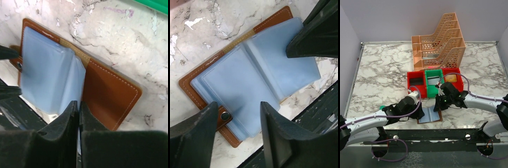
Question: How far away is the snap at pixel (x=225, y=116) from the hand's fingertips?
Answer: approximately 1.0 inches

